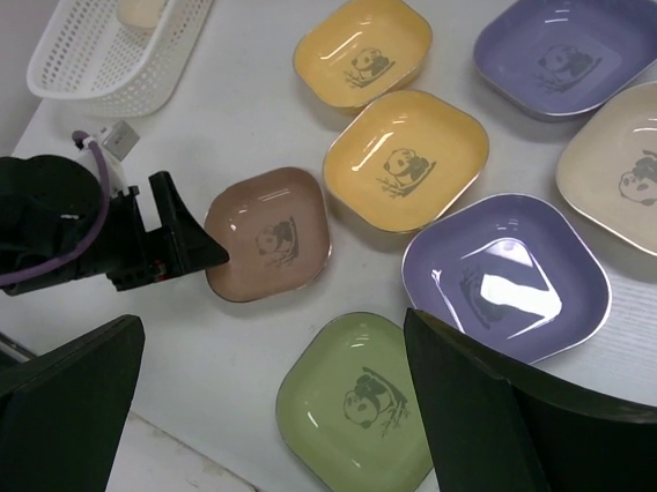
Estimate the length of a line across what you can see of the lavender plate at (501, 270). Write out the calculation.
True size ≈ 14.0 cm
Edge pixels: (468, 207), (543, 357)
Apparent size = √((543 - 468)² + (357 - 207)²) = 168 px
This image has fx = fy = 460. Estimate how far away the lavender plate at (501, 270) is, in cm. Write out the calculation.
Depth = focal length × true size / apparent size = 460 × 14.0 / 168 = 38.3 cm
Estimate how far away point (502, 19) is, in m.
0.455
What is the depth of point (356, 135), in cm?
48.4
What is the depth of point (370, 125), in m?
0.485
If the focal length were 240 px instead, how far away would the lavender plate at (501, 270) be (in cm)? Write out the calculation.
Depth = focal length × true size / apparent size = 240 × 14.0 / 168 = 20.0 cm
